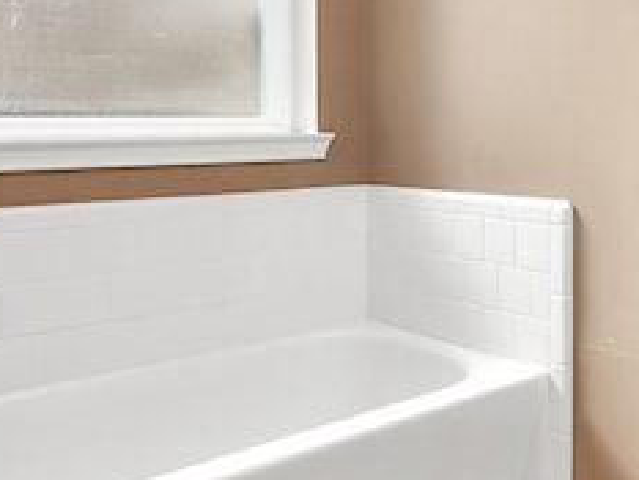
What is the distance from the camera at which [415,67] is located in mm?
2368

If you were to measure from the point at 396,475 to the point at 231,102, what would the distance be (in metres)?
1.20

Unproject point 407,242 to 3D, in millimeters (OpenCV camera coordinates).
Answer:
(266, 5, 2426)

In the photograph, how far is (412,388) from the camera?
228 cm

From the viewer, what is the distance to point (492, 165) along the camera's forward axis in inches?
84.1

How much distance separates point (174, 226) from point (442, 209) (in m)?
0.71

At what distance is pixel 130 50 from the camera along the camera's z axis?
90.5 inches

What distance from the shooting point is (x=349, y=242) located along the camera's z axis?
102 inches

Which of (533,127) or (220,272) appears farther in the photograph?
(220,272)

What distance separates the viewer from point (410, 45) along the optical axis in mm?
2386

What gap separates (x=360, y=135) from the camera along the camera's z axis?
2.59 meters

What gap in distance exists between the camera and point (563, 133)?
1.93m

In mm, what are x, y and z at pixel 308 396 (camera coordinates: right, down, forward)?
(-11, 429, 2445)

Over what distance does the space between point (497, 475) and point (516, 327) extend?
1.16 ft

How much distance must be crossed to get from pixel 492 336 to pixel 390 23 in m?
0.99

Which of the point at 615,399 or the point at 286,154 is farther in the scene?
the point at 286,154

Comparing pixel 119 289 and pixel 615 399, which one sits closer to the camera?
pixel 615 399

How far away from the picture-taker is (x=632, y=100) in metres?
1.75

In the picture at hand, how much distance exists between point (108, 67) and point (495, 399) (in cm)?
130

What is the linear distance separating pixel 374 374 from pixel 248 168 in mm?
684

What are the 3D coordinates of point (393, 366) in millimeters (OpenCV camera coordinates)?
(220, 344, 2360)
